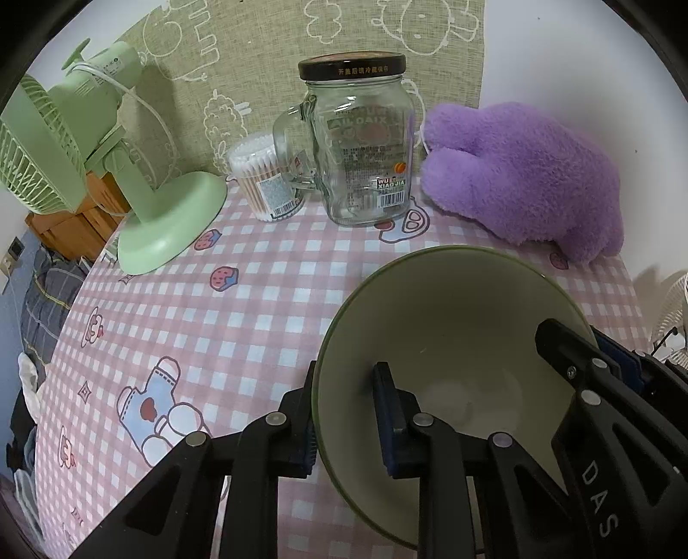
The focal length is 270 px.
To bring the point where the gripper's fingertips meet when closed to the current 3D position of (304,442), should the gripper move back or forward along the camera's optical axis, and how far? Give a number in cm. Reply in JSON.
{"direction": "back", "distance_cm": 5.7}

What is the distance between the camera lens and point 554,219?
0.523ft

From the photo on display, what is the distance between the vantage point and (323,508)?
116 millimetres

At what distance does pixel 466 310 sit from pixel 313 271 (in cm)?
11.6

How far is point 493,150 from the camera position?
0.165 meters

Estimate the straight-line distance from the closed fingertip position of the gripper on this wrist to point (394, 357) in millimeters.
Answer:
26

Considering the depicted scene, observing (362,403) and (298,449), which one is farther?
(362,403)

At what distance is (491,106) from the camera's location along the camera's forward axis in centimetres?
16.5

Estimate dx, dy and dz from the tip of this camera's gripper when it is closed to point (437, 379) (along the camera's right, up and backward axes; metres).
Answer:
(0.053, -0.011, -0.011)

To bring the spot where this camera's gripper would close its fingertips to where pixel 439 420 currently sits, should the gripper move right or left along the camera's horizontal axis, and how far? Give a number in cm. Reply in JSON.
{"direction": "right", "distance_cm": 3.1}

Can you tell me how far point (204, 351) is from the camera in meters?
0.174

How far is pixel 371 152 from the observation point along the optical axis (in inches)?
6.25

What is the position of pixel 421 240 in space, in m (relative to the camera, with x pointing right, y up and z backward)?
(0.061, 0.049, -0.207)

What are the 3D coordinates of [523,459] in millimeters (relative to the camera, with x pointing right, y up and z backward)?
(50, -45, -52)

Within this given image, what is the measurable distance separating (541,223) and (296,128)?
0.206m

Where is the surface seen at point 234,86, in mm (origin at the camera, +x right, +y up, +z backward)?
(-124, 237, -201)

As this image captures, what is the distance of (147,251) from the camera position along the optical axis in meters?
0.225

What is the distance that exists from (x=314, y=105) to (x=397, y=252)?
127mm

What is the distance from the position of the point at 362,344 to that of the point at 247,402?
0.092 metres

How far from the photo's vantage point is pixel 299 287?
195 mm

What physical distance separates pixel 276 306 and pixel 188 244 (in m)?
0.141

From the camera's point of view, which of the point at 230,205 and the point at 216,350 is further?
the point at 230,205

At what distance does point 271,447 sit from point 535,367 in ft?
0.448

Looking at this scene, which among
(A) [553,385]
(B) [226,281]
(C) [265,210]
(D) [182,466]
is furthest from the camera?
(C) [265,210]

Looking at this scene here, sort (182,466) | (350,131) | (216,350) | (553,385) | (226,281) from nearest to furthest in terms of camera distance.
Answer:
(182,466), (553,385), (350,131), (216,350), (226,281)

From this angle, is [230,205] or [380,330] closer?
[380,330]

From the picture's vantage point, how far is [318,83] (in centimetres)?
12.1
